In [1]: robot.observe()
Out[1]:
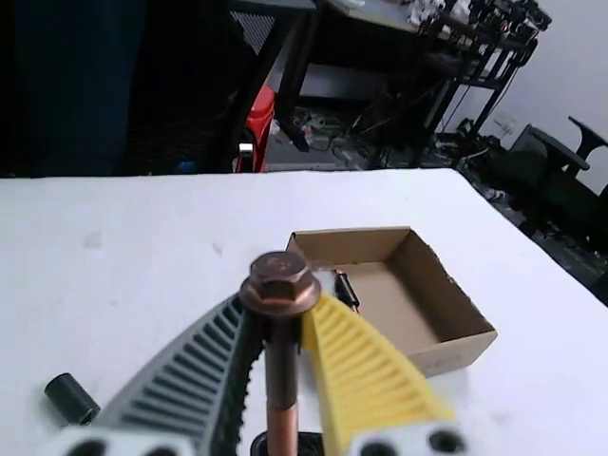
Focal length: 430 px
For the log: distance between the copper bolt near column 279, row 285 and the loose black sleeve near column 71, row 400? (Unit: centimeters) 22.8 cm or so.
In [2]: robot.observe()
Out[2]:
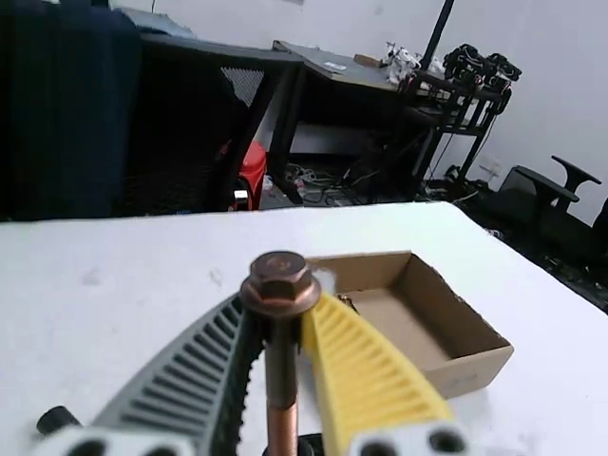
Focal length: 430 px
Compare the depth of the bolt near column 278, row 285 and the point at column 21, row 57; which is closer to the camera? the bolt near column 278, row 285
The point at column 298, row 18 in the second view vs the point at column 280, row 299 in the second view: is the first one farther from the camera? yes
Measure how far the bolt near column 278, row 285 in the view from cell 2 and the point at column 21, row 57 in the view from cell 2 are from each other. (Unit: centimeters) About 44.3 cm apart.
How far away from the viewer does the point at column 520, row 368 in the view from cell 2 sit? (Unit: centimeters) That's 43.0 cm.
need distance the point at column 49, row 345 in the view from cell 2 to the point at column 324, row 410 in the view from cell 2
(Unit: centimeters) About 29.7 cm, straight-line.
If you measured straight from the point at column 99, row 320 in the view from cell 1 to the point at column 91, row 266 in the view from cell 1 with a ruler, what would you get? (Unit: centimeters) My estimate is 6.2 cm.
